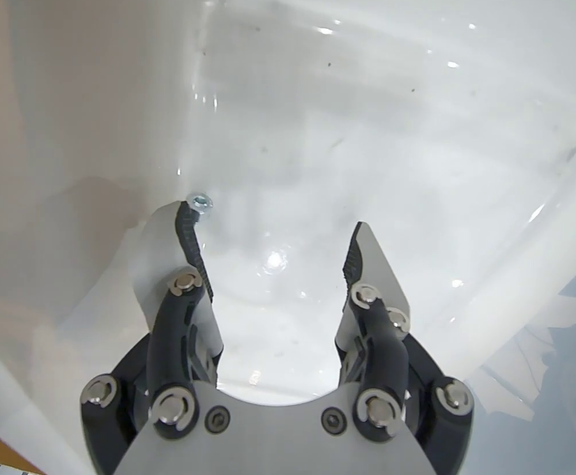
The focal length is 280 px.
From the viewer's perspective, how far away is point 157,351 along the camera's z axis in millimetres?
72

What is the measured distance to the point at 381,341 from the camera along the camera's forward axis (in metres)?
0.08

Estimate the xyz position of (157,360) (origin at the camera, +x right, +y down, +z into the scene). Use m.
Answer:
(-0.034, 0.032, 0.070)

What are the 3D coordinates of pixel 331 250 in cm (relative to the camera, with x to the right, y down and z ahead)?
(2.4, 0.7, 15.3)

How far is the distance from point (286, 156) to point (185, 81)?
0.05m

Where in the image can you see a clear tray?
[377, 120]

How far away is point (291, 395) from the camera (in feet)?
0.83

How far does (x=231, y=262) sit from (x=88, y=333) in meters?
0.14

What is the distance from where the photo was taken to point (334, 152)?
120 millimetres

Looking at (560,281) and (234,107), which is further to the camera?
(560,281)

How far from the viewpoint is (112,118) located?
4.32 inches

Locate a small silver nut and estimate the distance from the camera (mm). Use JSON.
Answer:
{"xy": [200, 202], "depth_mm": 137}

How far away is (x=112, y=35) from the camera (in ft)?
0.30

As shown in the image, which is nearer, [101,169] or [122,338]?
[101,169]

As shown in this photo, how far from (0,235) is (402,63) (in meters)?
0.23

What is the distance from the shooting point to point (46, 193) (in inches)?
5.22

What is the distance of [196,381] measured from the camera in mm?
68
